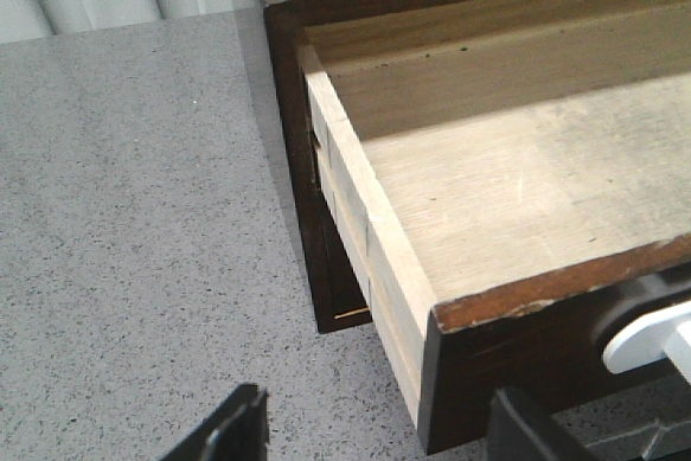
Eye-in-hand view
<question>Sideways and up-down adjustment to point the claw at the drawer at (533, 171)? Reply in plain English.</question>
<answer>That's 0.081 m right and 0.010 m up.</answer>
<question>Is the white handle at (680, 332) less than 0.06 m away from the gripper tips or not?</question>
<answer>Nope</answer>
<question>Does the TCP fall short of the drawer after 0.5 m along its heading?</question>
<answer>Nope</answer>
